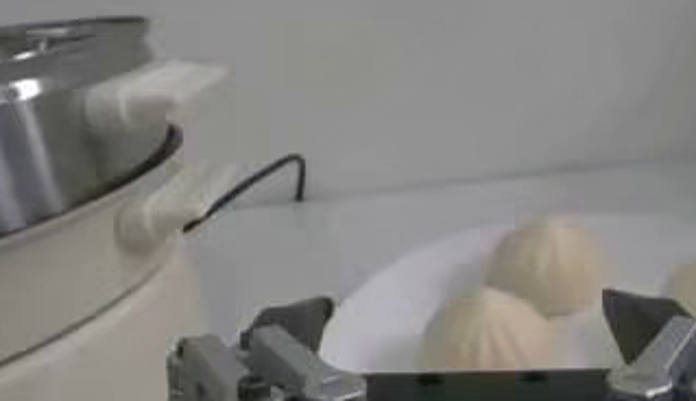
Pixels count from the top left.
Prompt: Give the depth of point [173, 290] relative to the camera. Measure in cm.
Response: 43.2 cm

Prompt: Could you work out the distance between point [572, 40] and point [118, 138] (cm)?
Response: 44.8 cm

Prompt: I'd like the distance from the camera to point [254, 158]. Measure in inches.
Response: 28.1 in

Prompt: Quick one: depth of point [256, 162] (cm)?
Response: 71.5 cm

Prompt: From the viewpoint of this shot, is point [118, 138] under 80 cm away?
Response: yep

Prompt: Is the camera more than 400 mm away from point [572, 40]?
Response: yep

